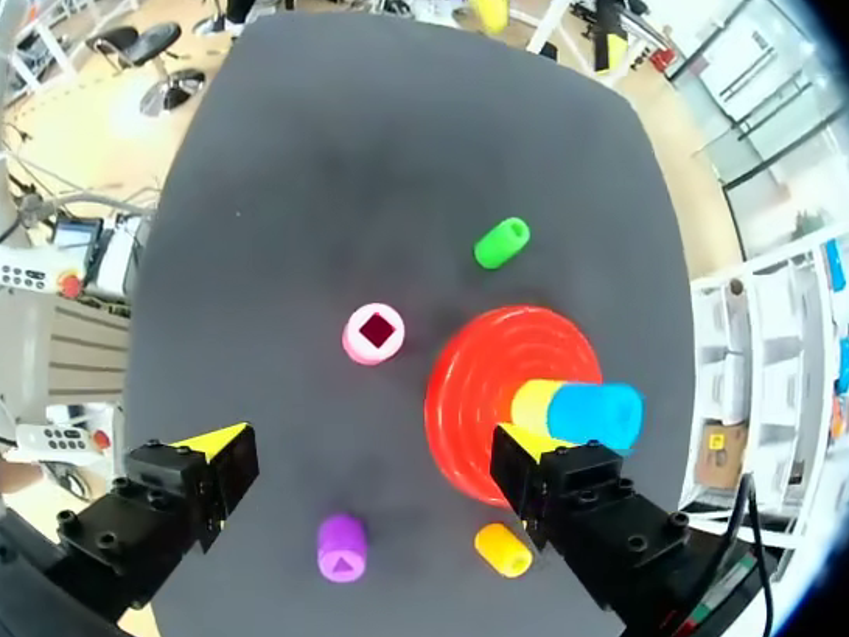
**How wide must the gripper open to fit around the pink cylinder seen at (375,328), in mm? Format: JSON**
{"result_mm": 36}

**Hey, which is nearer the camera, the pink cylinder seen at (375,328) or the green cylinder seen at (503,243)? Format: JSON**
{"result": "pink cylinder"}

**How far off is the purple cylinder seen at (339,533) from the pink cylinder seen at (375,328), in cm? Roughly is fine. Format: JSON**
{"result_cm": 15}

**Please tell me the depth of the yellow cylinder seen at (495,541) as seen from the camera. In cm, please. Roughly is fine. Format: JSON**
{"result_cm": 21}

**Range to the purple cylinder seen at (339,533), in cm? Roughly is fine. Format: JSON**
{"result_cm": 20}

